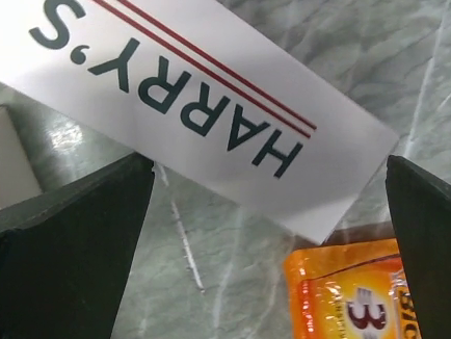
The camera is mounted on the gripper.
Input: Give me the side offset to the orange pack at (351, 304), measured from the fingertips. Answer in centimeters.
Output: 3.9 centimeters right.
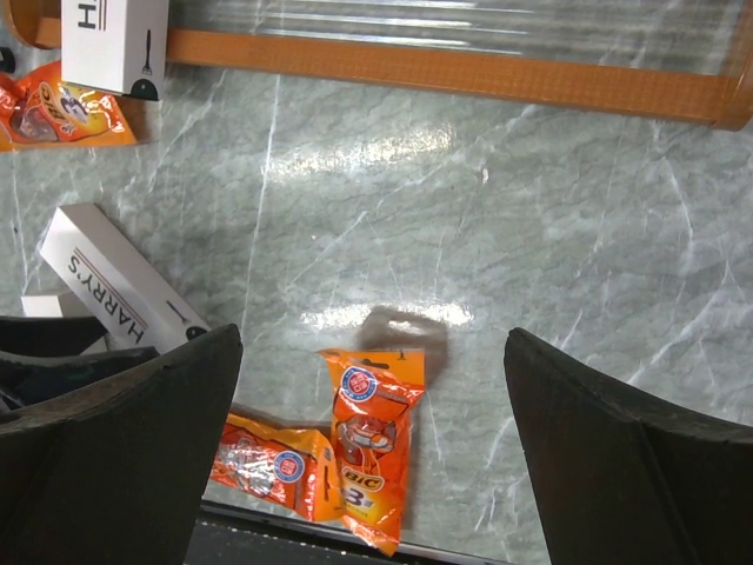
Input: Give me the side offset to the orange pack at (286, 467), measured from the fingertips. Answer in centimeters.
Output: 7.3 centimeters left.
